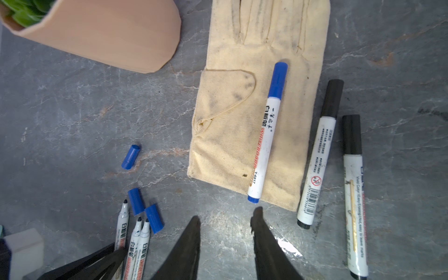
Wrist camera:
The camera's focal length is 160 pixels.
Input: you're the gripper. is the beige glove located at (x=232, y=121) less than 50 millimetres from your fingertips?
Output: Nope.
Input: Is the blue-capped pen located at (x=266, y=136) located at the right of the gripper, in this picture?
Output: Yep.
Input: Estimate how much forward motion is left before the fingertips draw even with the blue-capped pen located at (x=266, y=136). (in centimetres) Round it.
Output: The blue-capped pen located at (x=266, y=136) is 8 centimetres ahead.
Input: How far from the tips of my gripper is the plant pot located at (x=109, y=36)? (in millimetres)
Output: roughly 178 millimetres
